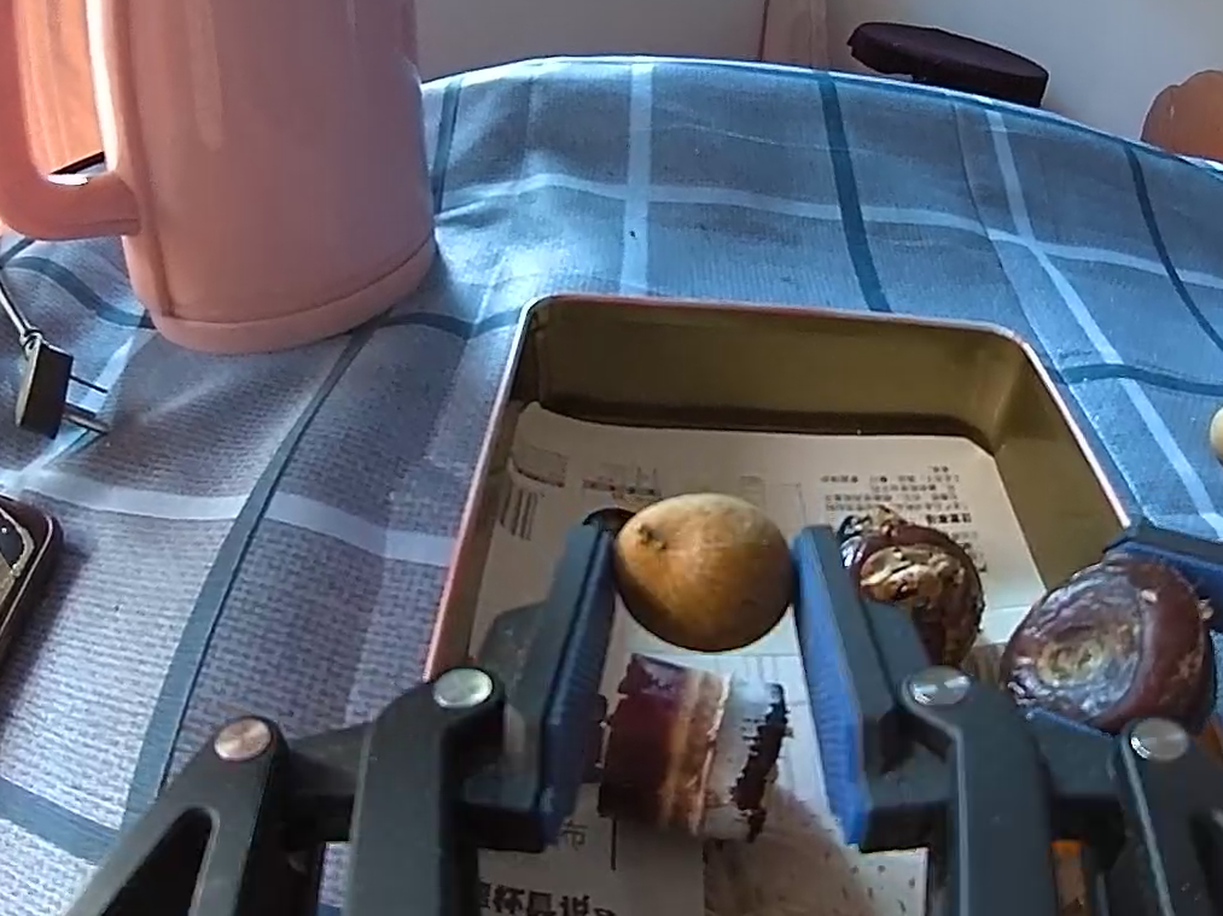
The small tan fruit at pixel 705,572 lies at roughly 4 in from the camera.
The small tan fruit at pixel 705,572 measures 1 in across.
